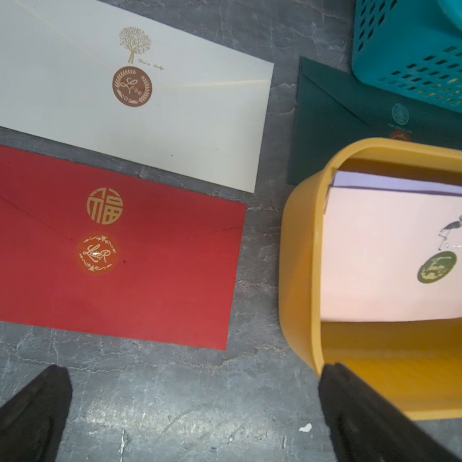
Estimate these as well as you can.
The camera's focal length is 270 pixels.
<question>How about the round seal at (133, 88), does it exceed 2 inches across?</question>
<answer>No</answer>
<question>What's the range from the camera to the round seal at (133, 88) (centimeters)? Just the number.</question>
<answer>21.0</answer>
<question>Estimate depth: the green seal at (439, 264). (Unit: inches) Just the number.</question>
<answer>7.9</answer>
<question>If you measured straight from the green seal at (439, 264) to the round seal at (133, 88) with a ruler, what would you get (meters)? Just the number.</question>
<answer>0.262</answer>
